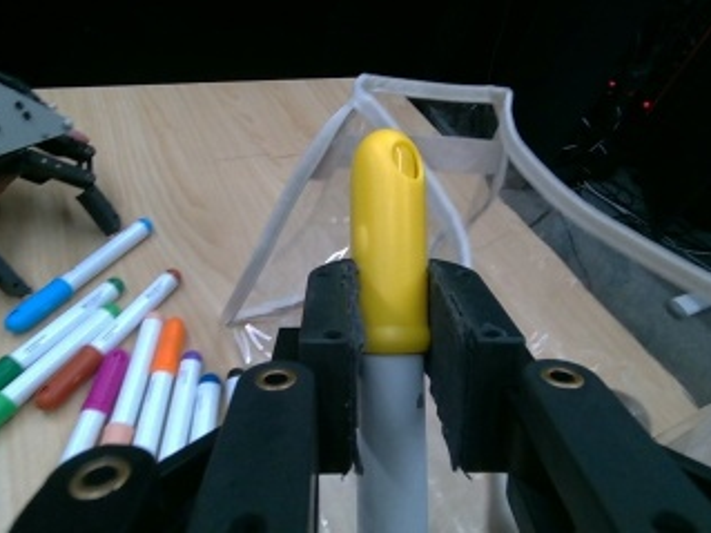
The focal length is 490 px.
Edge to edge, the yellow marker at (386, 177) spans 18 mm.
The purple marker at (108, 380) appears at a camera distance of 311 mm.
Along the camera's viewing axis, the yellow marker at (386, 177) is 117 mm out.
